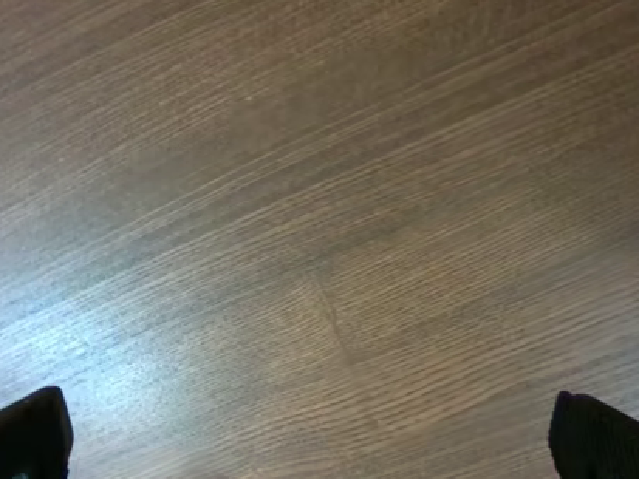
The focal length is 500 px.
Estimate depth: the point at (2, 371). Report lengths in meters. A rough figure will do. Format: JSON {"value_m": 0.31}
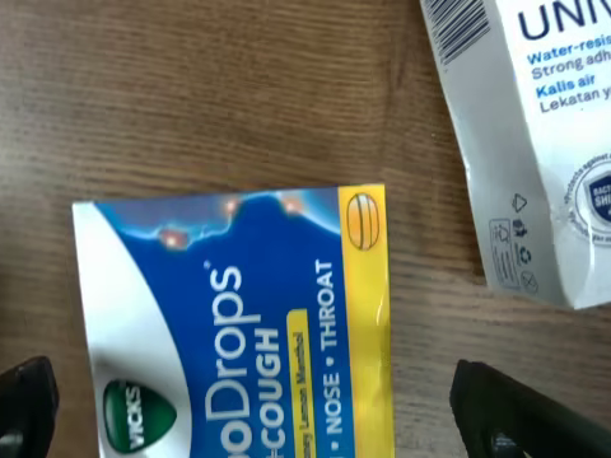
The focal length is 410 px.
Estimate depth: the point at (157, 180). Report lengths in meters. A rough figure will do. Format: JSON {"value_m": 0.13}
